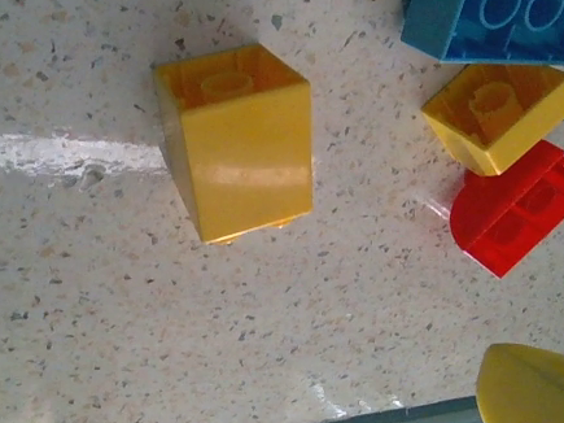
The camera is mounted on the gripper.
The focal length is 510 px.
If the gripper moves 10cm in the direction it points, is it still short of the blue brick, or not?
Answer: No
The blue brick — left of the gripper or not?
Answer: No
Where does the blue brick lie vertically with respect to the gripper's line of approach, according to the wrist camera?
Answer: 6cm up relative to the gripper axis.
